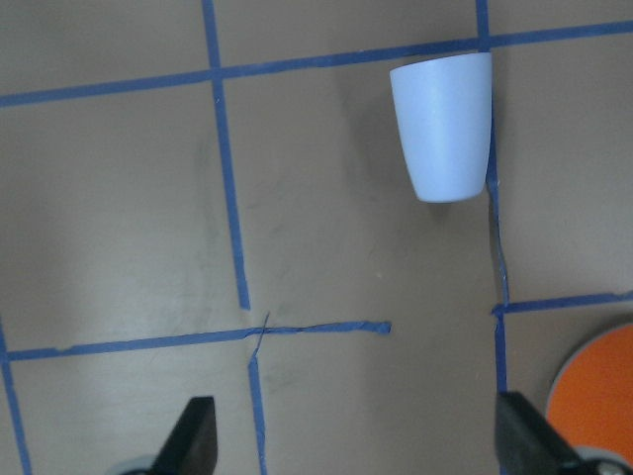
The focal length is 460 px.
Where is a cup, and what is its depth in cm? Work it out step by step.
Location: (442, 96)
Endpoints: (439, 59), (459, 200)
Size in pixels = √((459 − 439)² + (200 − 59)²) = 142 px
True size ≈ 10.7 cm
Distance from the camera = focal length × true size ÷ size in pixels = 460 × 10.7 ÷ 142 = 34.7 cm
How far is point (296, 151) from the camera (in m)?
0.415
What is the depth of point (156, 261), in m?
0.432
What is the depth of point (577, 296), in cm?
42.9
